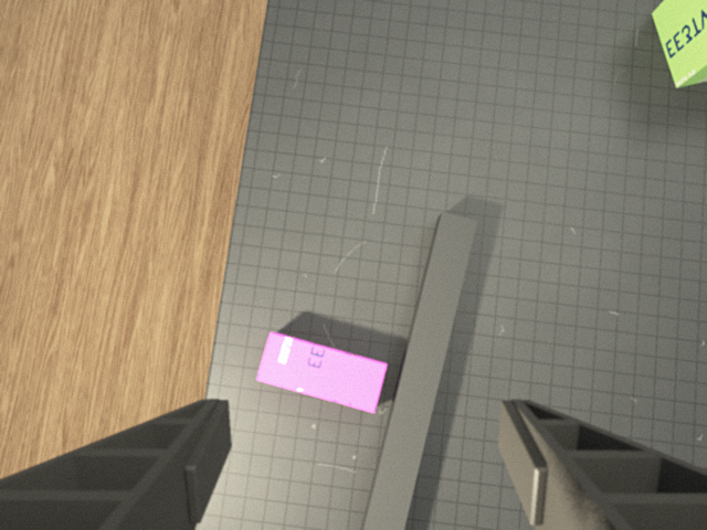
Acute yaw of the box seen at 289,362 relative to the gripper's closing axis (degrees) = 15
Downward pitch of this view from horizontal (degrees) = 82
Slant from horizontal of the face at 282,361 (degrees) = 0
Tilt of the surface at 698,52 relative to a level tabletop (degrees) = 90
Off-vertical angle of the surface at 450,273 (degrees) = 90
